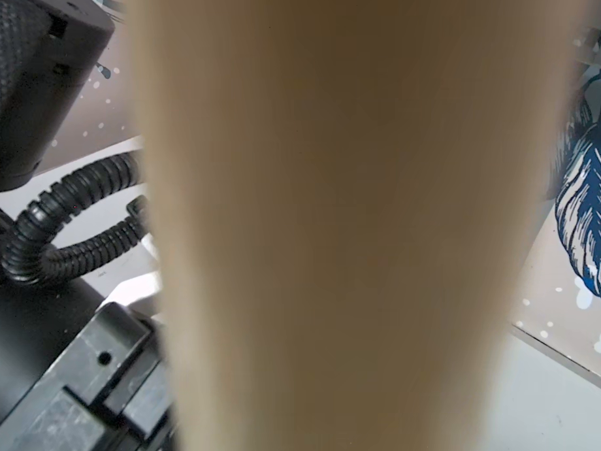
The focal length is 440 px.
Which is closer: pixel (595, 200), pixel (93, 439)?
pixel (93, 439)
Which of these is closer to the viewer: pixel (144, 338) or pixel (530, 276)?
pixel (144, 338)
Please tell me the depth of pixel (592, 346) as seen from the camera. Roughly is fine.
roughly 55 centimeters
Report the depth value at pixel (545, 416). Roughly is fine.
roughly 48 centimeters
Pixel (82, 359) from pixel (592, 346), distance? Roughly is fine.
roughly 61 centimeters
